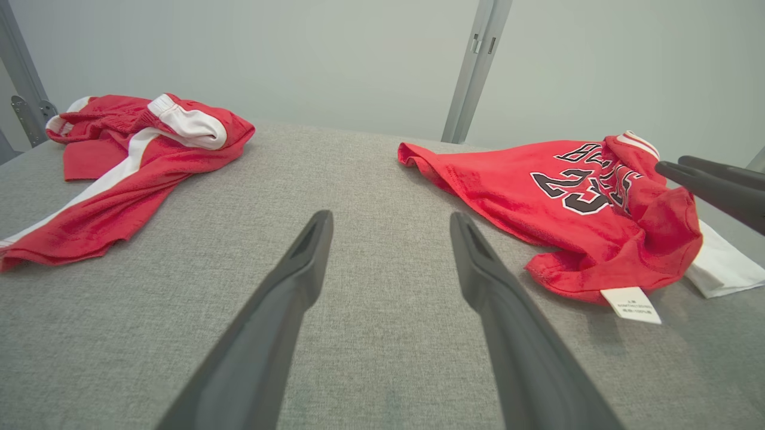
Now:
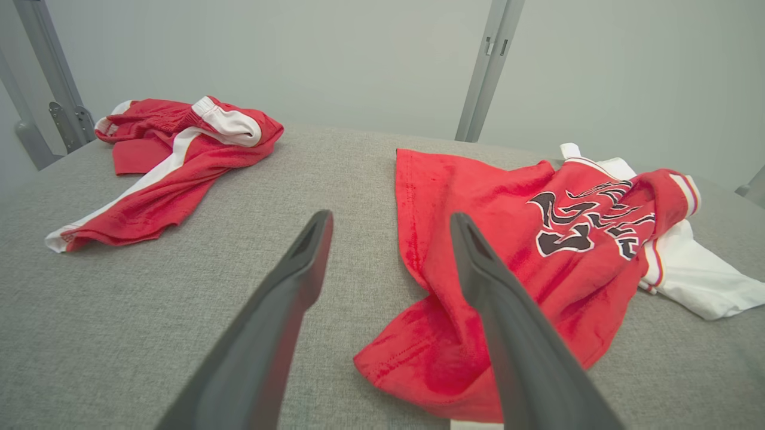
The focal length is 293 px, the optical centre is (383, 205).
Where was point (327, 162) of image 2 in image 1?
[301, 166]
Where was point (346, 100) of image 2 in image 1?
[329, 97]
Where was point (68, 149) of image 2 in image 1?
[32, 146]
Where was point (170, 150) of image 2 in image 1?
[125, 153]
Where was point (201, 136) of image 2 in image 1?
[159, 138]
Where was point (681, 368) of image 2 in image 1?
[673, 394]
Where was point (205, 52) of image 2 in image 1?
[179, 45]
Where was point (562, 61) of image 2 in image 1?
[550, 61]
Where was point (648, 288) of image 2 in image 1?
hidden
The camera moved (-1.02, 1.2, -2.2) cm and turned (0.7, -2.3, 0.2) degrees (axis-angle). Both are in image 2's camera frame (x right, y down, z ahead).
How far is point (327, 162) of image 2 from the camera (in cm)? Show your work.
Same point in image 1: (301, 166)
Lens distortion: small
With the camera's turn undone = (301, 166) rotated by (-0.7, 2.3, -0.2) degrees = (314, 170)
Disparity in x = 314 - 327 = -13 px
Pixels from centre = 314 - 383 = -69 px
Depth = (focal length * move right - pixels from centre * move ahead) / disparity = (293 * (-1.02) - (-69) * (-2.2)) / (-13) = (-298.86 - 151.8) / (-13) = -450.66 / (-13) = 34.7 cm
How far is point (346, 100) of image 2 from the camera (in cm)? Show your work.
Same point in image 1: (329, 97)
Lens distortion: small
With the camera's turn undone = (329, 97) rotated by (-0.7, 2.3, -0.2) degrees = (341, 102)
Disparity in x = 341 - 346 = -5 px, too small to triangulate
Depth: about 73.3 cm
